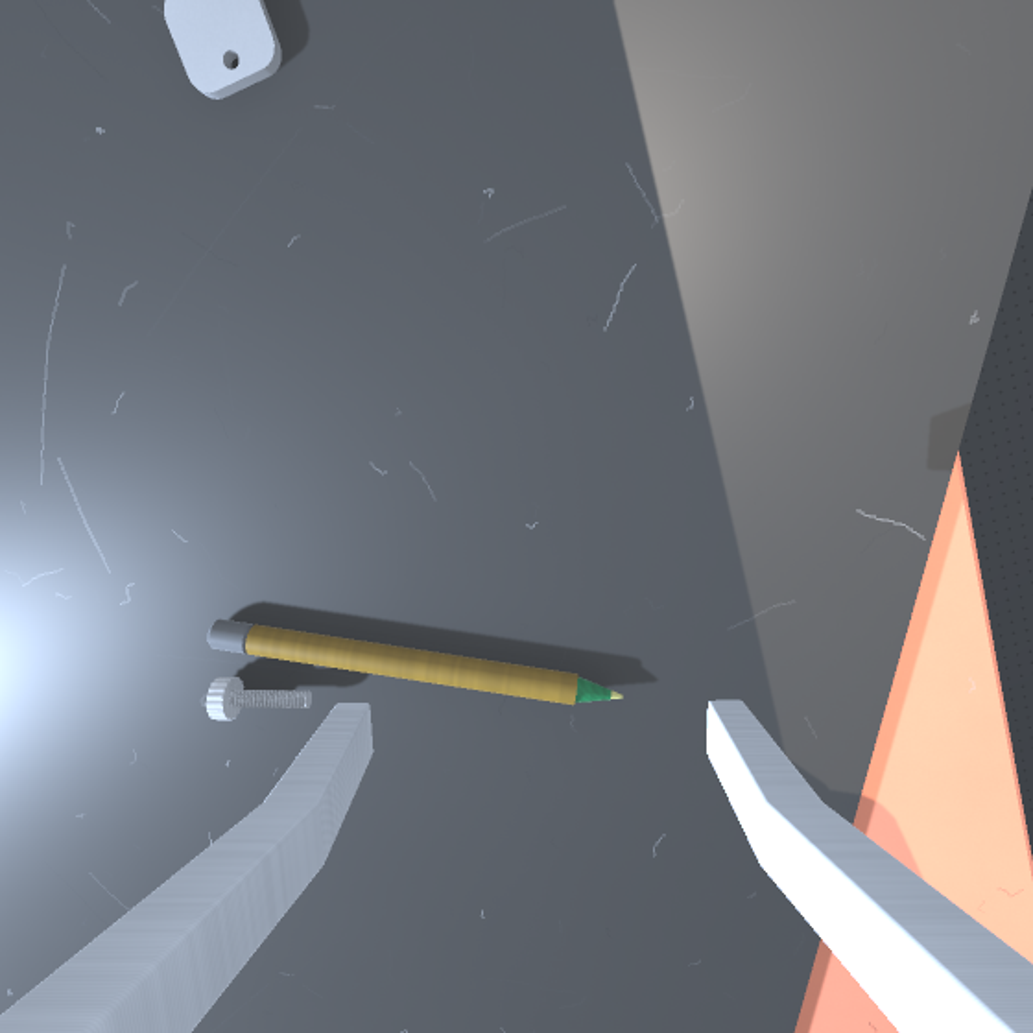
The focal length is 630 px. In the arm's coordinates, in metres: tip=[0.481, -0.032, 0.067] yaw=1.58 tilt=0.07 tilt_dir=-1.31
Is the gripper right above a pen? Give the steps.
Pen: at (406, 663)
Spot straight below the gripper: (549, 621)
Gap right in the image ≈ -0.039 m
Gap up in the image ≈ -0.009 m
Image right, in the arm's axes = (cos(yaw), sin(yaw)) = (cos(1.58), sin(1.58)) = (-0.009, 1.000)
Image up, in the arm's axes = (-sin(yaw), cos(yaw)) = (-1.000, -0.009)
Move = gap right × image right + gap up × image up = -0.039 × (-0.009, 1.000) + (-0.009) × (-1.000, -0.009) = (0.009, -0.039) m
New position = tip + move = (0.481, -0.032) + (0.009, -0.039) = (0.490, -0.071) m
Length of the move = √(0.009² + (-0.039)²) = 0.040 m
Lined up (within 0.02 m)? 0.040 ≥ 0.02, so no
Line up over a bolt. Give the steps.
Bolt: at (235, 696)
Spot straight below the gripper: (549, 621)
Gap right in the image ≈ -0.089 m
Gap up in the image ≈ -0.020 m
Image right, in the arm's axes = (cos(yaw), sin(yaw)) = (cos(1.58), sin(1.58)) = (-0.009, 1.000)
Image up, in the arm's axes = (-sin(yaw), cos(yaw)) = (-1.000, -0.009)
Move = gap right × image right + gap up × image up = -0.089 × (-0.009, 1.000) + (-0.020) × (-1.000, -0.009) = (0.021, -0.089) m
New position = tip + move = (0.481, -0.032) + (0.021, -0.089) = (0.502, -0.121) m
Length of the move = √(0.021² + (-0.089)²) = 0.091 m
Lined up to begin with (within 0.02 m)? 0.091 ≥ 0.02, so no
